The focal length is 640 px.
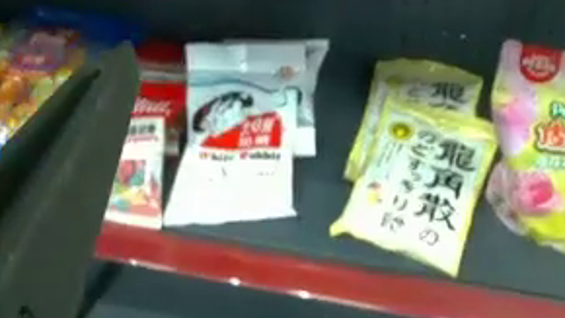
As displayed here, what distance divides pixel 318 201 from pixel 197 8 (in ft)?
1.056

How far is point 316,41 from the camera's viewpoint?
32.02 inches

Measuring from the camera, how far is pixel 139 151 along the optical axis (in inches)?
29.09

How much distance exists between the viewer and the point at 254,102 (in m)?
0.747

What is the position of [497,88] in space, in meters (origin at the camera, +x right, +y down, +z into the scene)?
(0.207, -0.067, 0.598)

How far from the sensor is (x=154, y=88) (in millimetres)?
783

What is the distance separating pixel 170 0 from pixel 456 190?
448 millimetres

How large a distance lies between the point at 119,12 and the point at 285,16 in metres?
0.240

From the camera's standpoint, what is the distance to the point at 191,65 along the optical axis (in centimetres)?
77.6

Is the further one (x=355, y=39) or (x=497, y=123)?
(x=355, y=39)

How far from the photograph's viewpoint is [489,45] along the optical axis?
2.579ft

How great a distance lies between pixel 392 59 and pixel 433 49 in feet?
0.183

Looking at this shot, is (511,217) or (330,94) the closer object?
(511,217)

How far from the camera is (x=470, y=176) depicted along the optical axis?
0.708 metres

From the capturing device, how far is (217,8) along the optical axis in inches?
33.11

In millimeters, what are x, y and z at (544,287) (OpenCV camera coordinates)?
(262, 128, 638)

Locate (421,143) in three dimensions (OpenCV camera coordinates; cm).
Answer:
(16.1, -1.9, 73.3)

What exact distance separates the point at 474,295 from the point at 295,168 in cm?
23.9

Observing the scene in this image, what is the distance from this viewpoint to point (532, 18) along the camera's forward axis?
749mm

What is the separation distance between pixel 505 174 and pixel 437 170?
81 millimetres

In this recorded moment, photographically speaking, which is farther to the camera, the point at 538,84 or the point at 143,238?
the point at 143,238
